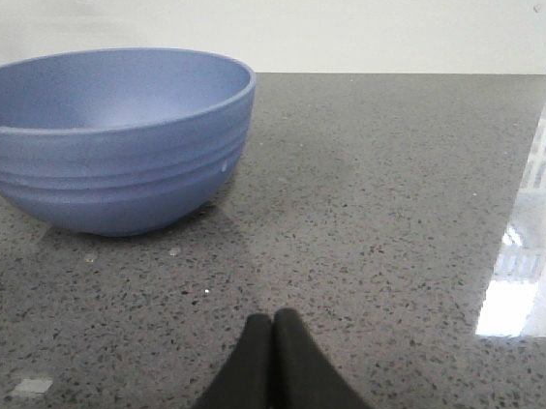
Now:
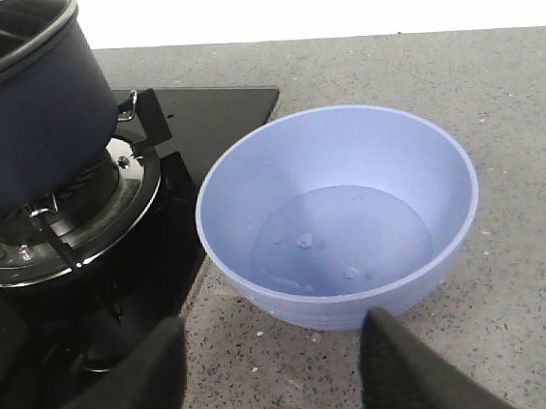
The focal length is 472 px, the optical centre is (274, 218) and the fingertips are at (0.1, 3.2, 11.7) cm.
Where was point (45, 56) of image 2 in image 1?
out of view
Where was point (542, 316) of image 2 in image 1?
[327, 227]
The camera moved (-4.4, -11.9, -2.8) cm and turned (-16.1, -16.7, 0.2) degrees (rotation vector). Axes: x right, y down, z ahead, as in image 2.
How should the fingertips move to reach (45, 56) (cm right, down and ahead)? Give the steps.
In image 1: out of view, so can't triangulate
Depth ≈ 27.6 cm
Right of the camera ≈ -13.2 cm
Down from the camera ≈ -9.3 cm
Offset = (right, down, depth) − fingertips = (-13.2, -9.3, 27.6) − (0.1, 3.2, 11.7) = (-13.3, -12.5, 15.9) cm
Would closing now pinch that exact spot? no
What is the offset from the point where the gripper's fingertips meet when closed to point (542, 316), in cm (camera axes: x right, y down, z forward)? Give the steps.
In image 1: (327, 227)
Lens distortion: small
With the camera's turn undone = (327, 227) rotated by (16.1, 16.7, -0.2) degrees = (481, 85)
Parallax in y = 85 − 316 = -231 px
Pixels from centre = 85 − 218 = -133 px
Depth = (focal length × move down − pixels from centre × move ahead) / parallax = (472 × (-11.9) − (-133) × (-2.8)) / (-231) = (-5616.8 − 372.4) / (-231) = -5989.2 / (-231) = 25.9 cm
Right of the camera ≈ 14.5 cm
Down from the camera ≈ 5.3 cm
Offset = (right, down, depth) − fingertips = (14.5, 5.3, 25.9) − (0.1, 3.2, 11.7) = (14.4, 2.1, 14.2) cm
Would closing now pinch that exact spot? no
